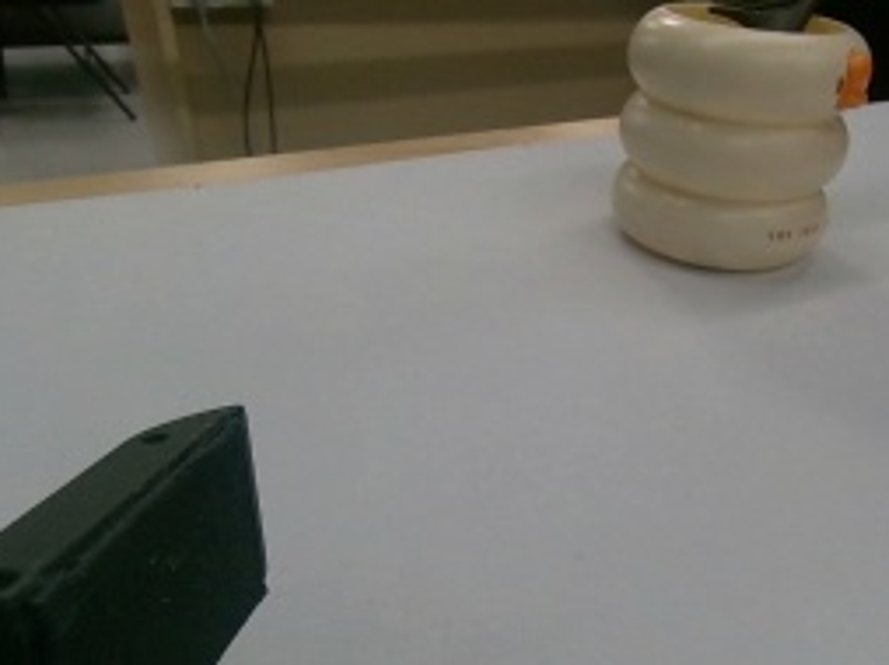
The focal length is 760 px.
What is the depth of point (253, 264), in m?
0.32
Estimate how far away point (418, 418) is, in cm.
24.3
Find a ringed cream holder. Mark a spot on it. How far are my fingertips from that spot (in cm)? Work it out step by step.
Where the fingertips would meet: at (617, 471), depth ~ 11.4 cm
Ringed cream holder: at (729, 120), depth ~ 30.8 cm
Forward = object depth - fingertip depth = 30.8 - 11.4 = 19.4 cm
Right of the fingertips ~ 6.2 cm
Down from the fingertips ~ -13.0 cm
Distance = sqrt(forward**2 + right**2 + down**2) = sqrt(19.4**2 + 6.2**2 + (-13.0)**2) = 24.2 cm
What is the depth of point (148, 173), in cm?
45.0
